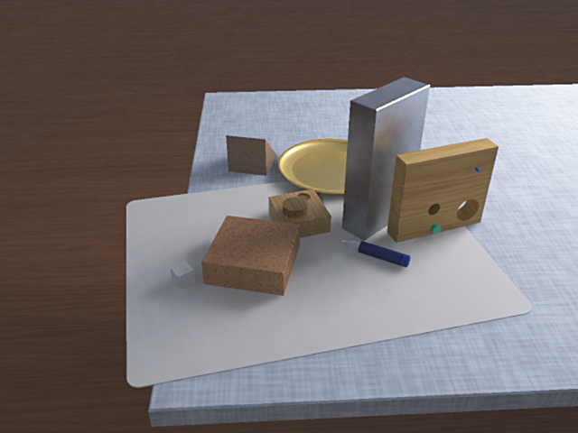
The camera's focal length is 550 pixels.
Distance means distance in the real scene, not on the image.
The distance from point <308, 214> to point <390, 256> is 12.9 centimeters.
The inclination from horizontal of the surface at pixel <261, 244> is 0 degrees.
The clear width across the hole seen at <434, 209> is 1.8 centimeters.
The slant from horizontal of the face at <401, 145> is 90 degrees.
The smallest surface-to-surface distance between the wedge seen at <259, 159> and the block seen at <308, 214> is 10.7 centimeters.
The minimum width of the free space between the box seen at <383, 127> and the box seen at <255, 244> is 7.2 centimeters.
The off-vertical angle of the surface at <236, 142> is 0 degrees.
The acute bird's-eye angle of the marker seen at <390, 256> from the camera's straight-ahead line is 61 degrees.
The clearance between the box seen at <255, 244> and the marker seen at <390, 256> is 5.6 centimeters.
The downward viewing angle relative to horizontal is 35 degrees.
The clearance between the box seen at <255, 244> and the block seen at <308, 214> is 0.5 centimeters.
